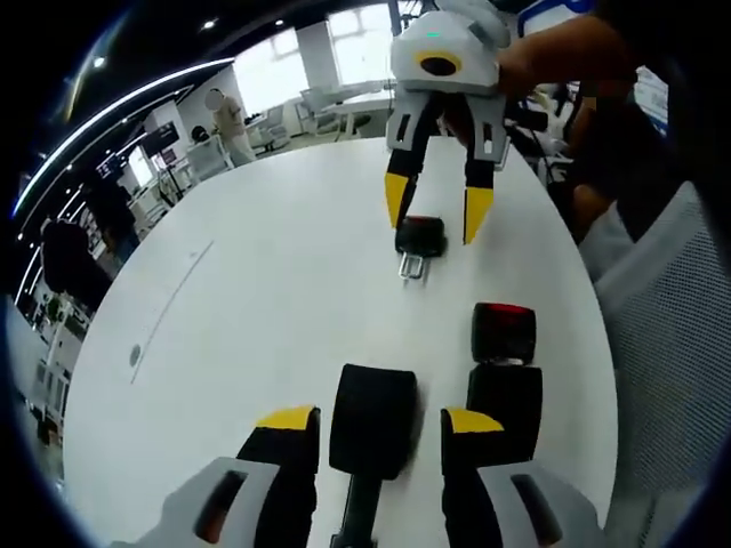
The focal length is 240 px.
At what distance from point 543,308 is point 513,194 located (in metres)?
0.213

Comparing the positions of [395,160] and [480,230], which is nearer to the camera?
[395,160]

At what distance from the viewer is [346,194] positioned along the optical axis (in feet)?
1.198

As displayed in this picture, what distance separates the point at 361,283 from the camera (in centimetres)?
24.4

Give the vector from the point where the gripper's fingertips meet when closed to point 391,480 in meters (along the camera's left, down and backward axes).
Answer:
(-0.007, 0.066, -0.008)

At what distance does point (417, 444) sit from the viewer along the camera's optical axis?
0.480ft

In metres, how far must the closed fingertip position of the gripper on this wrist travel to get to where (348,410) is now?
0.040

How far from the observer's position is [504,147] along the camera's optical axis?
0.479ft

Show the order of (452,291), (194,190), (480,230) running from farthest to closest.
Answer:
(194,190)
(480,230)
(452,291)

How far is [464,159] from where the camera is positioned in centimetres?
40.6

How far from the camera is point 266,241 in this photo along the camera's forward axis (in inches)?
12.64

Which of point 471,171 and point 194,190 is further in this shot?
point 194,190

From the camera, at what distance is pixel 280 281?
26.5 centimetres

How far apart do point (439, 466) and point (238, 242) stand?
388mm

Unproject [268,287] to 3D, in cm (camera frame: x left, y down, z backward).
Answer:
(12.4, -0.4, -26.2)

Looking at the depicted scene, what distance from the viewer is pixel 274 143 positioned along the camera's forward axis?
3.283m

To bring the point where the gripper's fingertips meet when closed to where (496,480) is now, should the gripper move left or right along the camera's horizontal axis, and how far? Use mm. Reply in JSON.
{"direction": "right", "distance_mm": 31}

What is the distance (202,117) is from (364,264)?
11.978ft

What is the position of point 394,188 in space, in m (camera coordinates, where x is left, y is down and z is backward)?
(-0.016, -0.086, -0.191)

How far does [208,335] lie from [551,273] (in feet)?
1.300

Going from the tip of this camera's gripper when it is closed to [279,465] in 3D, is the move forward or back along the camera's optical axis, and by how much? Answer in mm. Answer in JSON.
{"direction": "back", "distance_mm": 58}

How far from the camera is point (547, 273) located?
216mm

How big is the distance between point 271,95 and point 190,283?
442.7 centimetres

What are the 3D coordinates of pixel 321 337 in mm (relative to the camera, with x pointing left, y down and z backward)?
(49, 42, -213)

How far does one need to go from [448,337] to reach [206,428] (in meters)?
0.247

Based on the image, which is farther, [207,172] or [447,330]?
[207,172]

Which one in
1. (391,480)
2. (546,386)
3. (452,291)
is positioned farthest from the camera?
(452,291)
